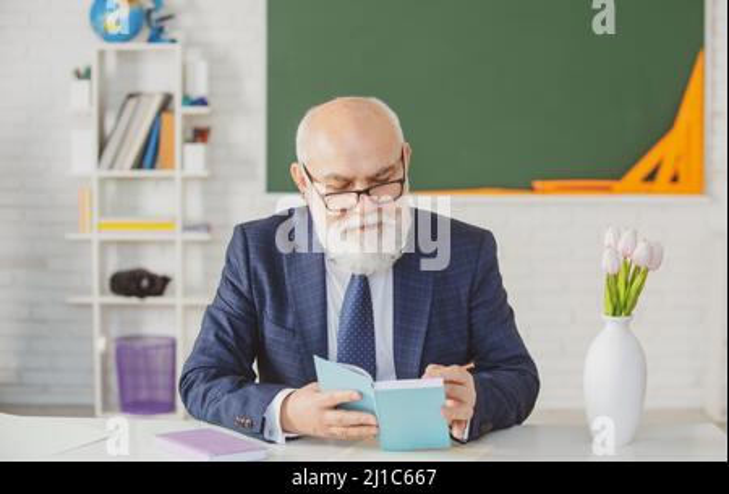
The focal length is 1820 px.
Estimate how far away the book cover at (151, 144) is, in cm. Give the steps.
Opposite edges: (158, 114), (147, 169)
True size ≈ 15.2 cm
Size in the image = √((158 − 147)² + (169 − 114)²) = 56 px
Depth = focal length × true size / size in the image = 1820 × 15.2 / 56 = 494.0 cm
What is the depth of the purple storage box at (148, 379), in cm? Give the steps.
Opposite edges: (144, 334), (144, 414)
True size ≈ 22.1 cm
Size in the image = 414 − 334 = 80 px
Depth = focal length × true size / size in the image = 1820 × 22.1 / 80 = 502.8 cm
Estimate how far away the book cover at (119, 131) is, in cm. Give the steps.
Opposite edges: (134, 93), (103, 169)
True size ≈ 22.6 cm
Size in the image = √((134 − 103)² + (169 − 93)²) = 82 px
Depth = focal length × true size / size in the image = 1820 × 22.6 / 82 = 501.6 cm
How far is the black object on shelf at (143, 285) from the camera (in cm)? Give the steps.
Opposite edges: (109, 278), (168, 285)
True size ≈ 16.5 cm
Size in the image = √((168 − 109)² + (285 − 278)²) = 59 px
Depth = focal length × true size / size in the image = 1820 × 16.5 / 59 = 509.0 cm
